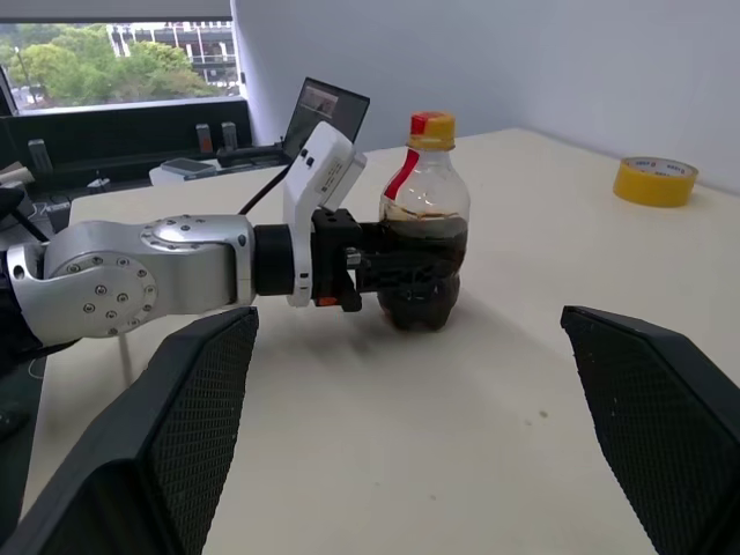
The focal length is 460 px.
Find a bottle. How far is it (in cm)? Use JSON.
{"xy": [424, 201], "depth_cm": 32.1}
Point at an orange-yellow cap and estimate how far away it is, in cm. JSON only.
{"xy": [433, 127], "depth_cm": 30.9}
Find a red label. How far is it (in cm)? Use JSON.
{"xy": [412, 156], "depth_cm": 32.2}
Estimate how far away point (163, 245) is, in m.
0.27
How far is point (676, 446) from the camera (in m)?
0.07
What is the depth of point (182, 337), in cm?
7.8
